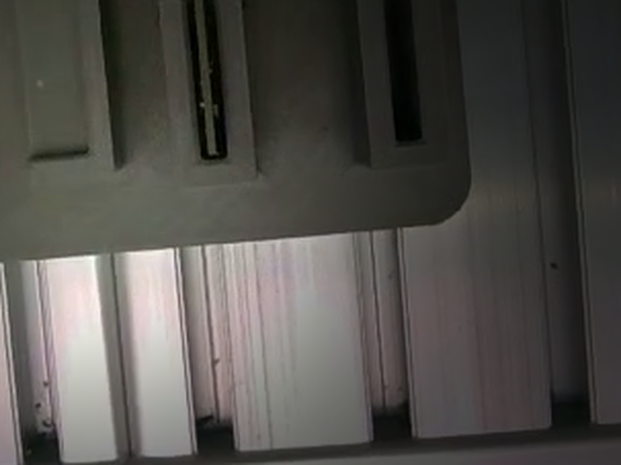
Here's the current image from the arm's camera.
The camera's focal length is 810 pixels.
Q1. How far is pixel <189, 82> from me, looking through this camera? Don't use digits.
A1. six inches

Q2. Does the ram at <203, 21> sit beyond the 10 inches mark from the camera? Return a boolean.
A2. false

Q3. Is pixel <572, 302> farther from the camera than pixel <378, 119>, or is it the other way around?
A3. pixel <572, 302>

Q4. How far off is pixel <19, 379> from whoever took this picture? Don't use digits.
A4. seven inches

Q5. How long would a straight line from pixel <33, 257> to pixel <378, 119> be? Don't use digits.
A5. three inches

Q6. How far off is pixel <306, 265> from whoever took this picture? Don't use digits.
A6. seven inches

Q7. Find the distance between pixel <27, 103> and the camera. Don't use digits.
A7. six inches

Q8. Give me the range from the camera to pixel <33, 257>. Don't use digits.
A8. seven inches

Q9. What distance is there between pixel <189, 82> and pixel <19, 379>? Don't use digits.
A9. three inches

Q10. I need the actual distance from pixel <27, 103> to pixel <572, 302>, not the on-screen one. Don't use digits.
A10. five inches

